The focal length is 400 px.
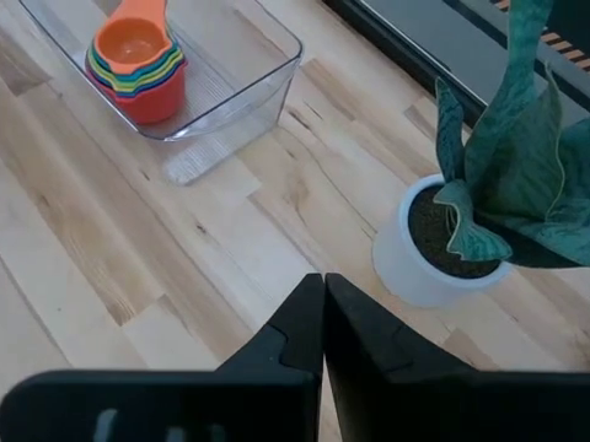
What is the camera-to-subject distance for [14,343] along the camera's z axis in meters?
0.31

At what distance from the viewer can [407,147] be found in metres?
0.43

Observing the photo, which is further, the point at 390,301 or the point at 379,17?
the point at 379,17

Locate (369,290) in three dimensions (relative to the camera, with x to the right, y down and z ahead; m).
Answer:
(0.067, 0.063, 0.359)

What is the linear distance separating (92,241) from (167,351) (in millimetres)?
120

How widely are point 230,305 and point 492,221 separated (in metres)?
0.21

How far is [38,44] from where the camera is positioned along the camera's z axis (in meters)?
0.43

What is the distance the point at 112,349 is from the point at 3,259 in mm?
126

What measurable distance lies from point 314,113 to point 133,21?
195mm

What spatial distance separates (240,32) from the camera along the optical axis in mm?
471

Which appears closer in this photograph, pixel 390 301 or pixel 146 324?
pixel 146 324

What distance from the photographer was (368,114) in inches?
17.43

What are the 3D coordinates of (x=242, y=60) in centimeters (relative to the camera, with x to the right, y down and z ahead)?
(-6.0, -18.3, 45.2)

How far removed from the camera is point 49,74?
41.3 centimetres

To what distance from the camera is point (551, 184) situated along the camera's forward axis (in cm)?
19.2

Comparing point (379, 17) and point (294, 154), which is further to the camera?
point (379, 17)

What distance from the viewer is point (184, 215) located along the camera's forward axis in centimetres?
36.7

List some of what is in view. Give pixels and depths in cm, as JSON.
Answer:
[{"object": "orange cup", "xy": [133, 43], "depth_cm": 35.4}]
